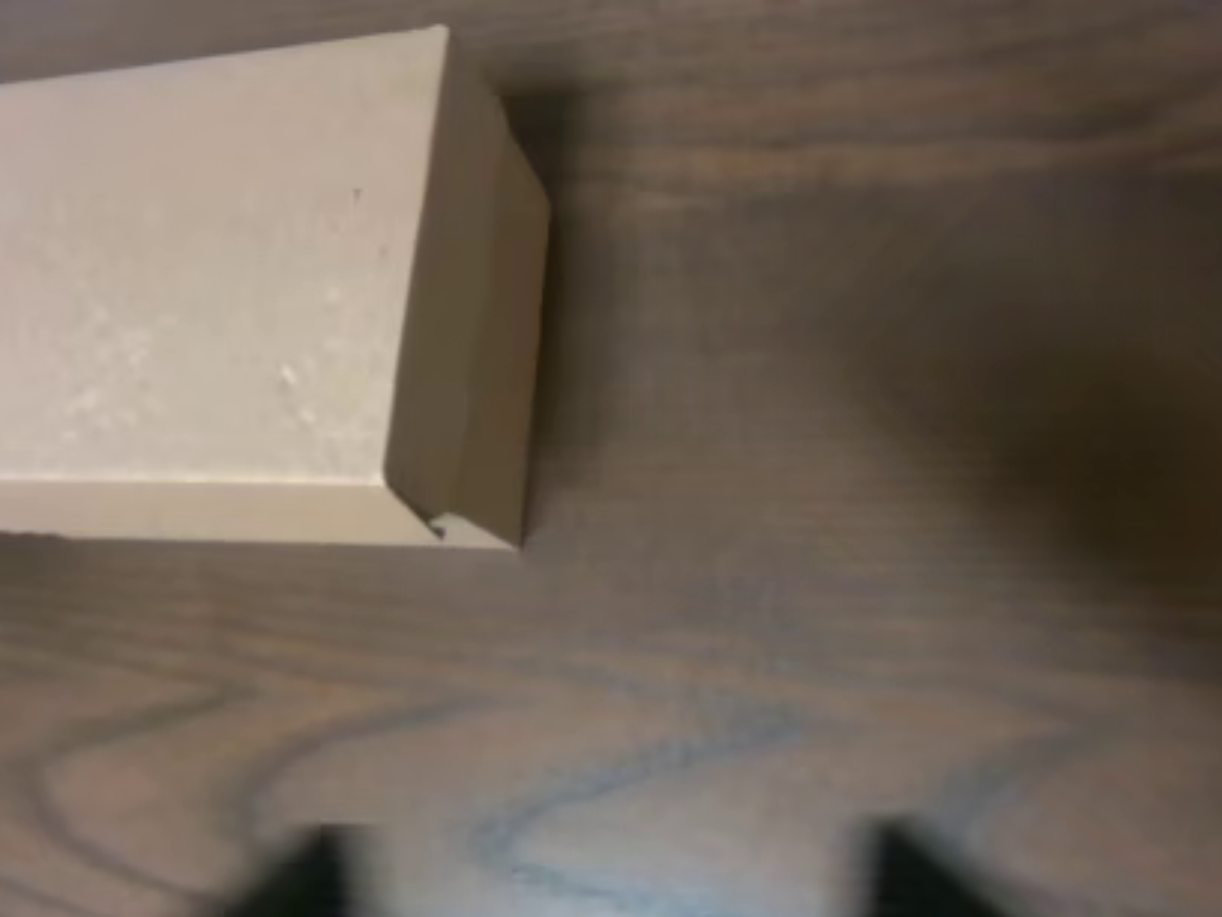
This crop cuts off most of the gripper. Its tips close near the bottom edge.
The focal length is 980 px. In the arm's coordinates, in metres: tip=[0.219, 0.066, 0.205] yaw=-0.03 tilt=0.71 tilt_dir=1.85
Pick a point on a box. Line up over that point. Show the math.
Box: pixel (193, 313)
Spot straight below the gripper: (781, 812)
Error right in the image ≈ -0.144 m
Error up in the image ≈ 0.133 m
Image right, in the arm's axes = (cos(yaw), sin(yaw)) = (cos(-0.03), sin(-0.03)) = (1.000, -0.030)
Image up, in the arm's axes = (-sin(yaw), cos(yaw)) = (0.030, 1.000)
Move = error right × image right + error up × image up = -0.144 × (1.000, -0.030) + 0.133 × (0.030, 1.000) = (-0.140, 0.137) m
Target = tip + move = (0.219, 0.066) + (-0.140, 0.137) = (0.079, 0.203) m
Length of the move = √((-0.140)² + 0.137²) = 0.196 m
Lined up before moving (within 0.02 m)? 0.196 ≥ 0.02, so no
